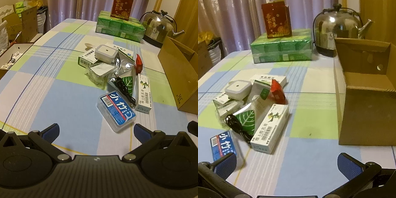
Estimate depth: the red packet located at (276,91). Answer in millimetres. No need to be exact. Reply in plain English. Roughly 377 millimeters.
I wonder if the steel kettle located at (337,30) is further away from the camera than the blue label located at (223,145). Write 1 for yes and 0 for no. 1
the open cardboard box located at (384,102) further than 90 millimeters from cam
Write 1 for yes and 0 for no. 1
distance camera the leaf-print pouch located at (246,119)
Answer in millimetres. No need to be exact. Reply in plain English. 318 millimeters, roughly.
Please estimate how far the red packet located at (276,91) lies from the steel kettle located at (337,30). Answer in millimetres. No need to be exact. Reply in plain English. That's roughly 425 millimeters.
What distance separates the long white carton located at (271,127) from the camera in millimetres? No need to be exact. Reply in plain English. Roughly 302 millimeters from the viewpoint.
the depth at the red box located at (276,22) in millimetres? No need to be exact. Reply in plain English. The red box located at (276,22) sits about 602 millimeters away.
